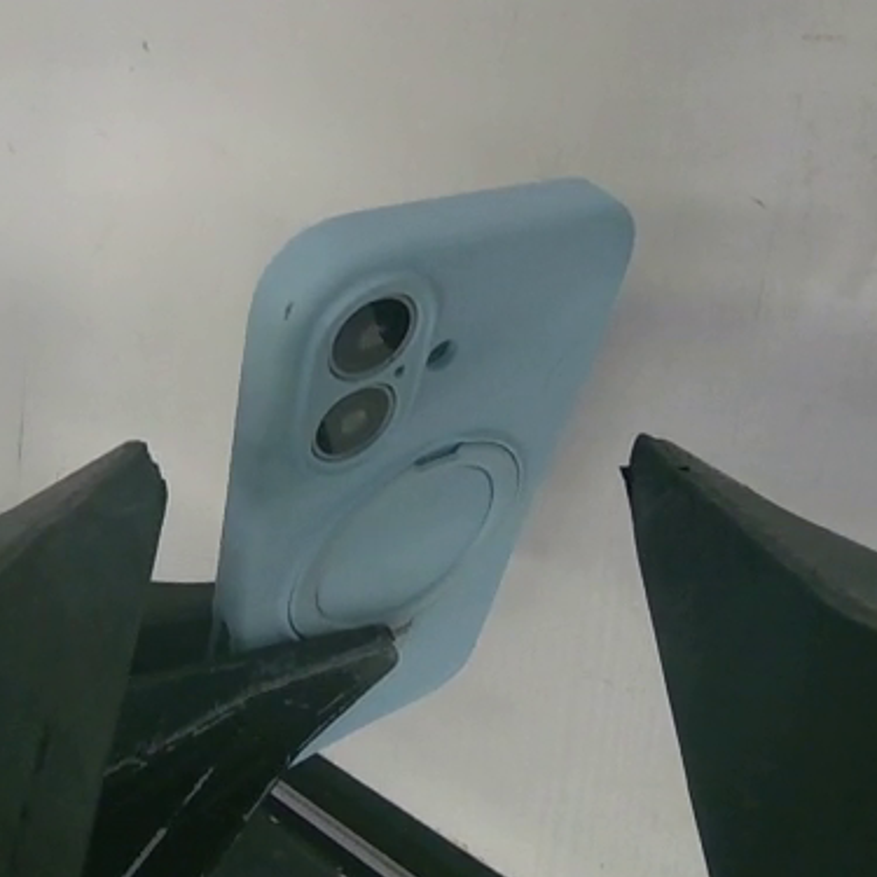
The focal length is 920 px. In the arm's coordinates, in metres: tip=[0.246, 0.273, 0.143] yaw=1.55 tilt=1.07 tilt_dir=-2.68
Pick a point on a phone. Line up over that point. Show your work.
Phone: at (426, 410)
Where the gripper would land: (525, 442)
Offset right in the image ≈ -0.002 m
Offset up in the image ≈ 0.007 m
Image right, in the arm's axes = (cos(yaw), sin(yaw)) = (cos(1.55), sin(1.55)) = (0.021, 1.000)
Image up, in the arm's axes = (-sin(yaw), cos(yaw)) = (-1.000, 0.021)
Move = offset right · image right + offset up · image up = -0.002 · (0.021, 1.000) + 0.007 · (-1.000, 0.021) = (-0.007, -0.002) m
New position = tip + move = (0.246, 0.273) + (-0.007, -0.002) = (0.239, 0.271) m
Distance to move = √((-0.007)² + (-0.002)²) = 0.007 m
Lined up already (within 0.02 m)? 0.007 < 0.02, so yes
